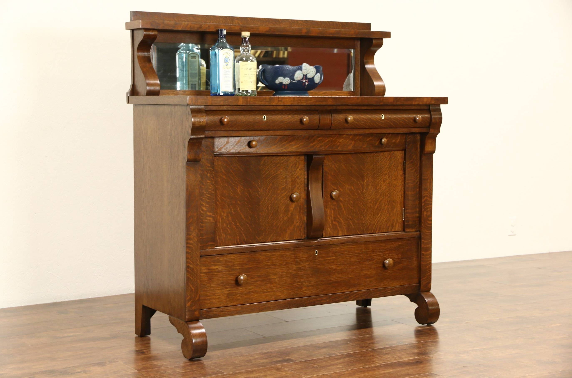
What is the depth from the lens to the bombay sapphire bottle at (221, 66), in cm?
281.6
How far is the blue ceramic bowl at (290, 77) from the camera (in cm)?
295.9
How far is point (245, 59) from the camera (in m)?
2.877
